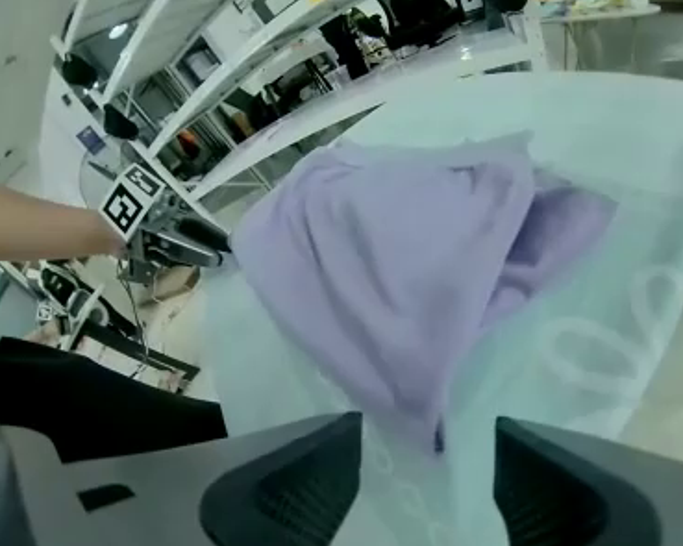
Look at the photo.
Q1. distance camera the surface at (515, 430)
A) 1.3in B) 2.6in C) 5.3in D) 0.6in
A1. B

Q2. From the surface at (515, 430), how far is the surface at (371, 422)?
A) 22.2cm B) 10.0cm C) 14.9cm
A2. B

